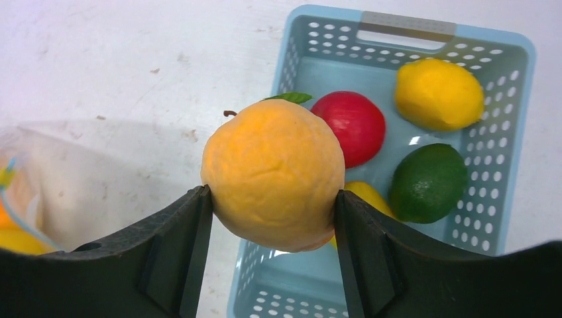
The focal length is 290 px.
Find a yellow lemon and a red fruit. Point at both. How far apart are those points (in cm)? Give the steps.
Yellow lemon: at (437, 93), depth ≈ 25.8 cm
Red fruit: at (354, 126), depth ≈ 26.2 cm
Gap across the image ≈ 8.0 cm
Depth gap = 26.2 - 25.8 = 0.4 cm
Total distance = √(gap across the image² + depth gap²) = √(8.0² + 0.4²) = 8.0 cm
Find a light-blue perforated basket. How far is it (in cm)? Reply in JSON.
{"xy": [510, 99], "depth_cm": 24.5}
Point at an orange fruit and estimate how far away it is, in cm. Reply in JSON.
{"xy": [273, 169], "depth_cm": 12.5}
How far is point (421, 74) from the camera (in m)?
0.264
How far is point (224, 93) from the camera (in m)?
0.348
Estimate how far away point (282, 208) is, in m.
0.125
